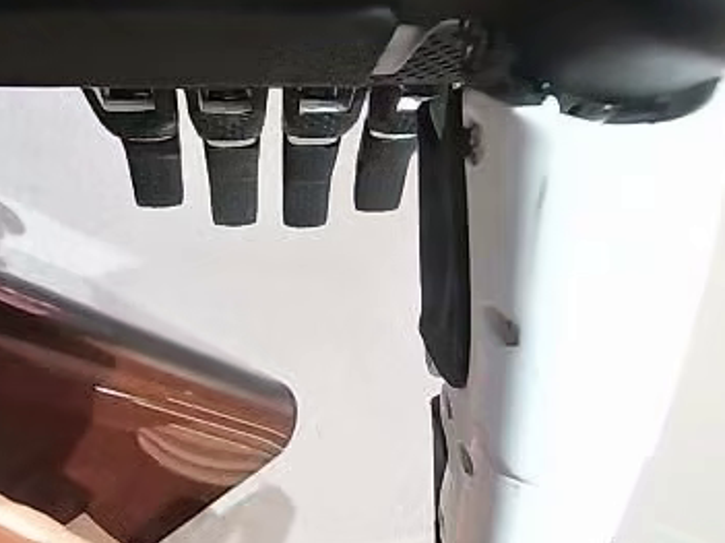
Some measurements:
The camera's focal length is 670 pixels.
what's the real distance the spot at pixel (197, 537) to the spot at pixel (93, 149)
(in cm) It comes to 48.4 centimeters.
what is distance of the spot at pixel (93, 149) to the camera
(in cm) The spot at pixel (93, 149) sits about 67.9 centimeters away.
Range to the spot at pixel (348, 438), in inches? 40.1 inches or so.
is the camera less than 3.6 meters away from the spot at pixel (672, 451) yes
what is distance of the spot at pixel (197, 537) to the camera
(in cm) Depth: 80.6 centimeters.
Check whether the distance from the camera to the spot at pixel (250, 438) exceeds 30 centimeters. yes
